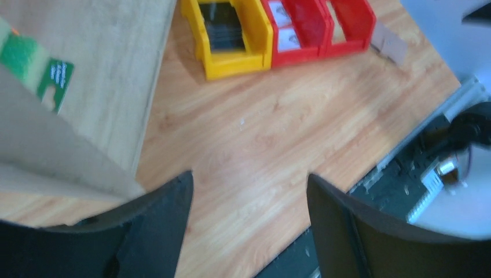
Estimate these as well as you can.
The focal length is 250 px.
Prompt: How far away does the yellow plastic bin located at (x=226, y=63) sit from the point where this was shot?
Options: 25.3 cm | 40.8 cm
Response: 40.8 cm

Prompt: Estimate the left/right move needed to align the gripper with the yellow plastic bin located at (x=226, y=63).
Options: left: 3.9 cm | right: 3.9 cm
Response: left: 3.9 cm

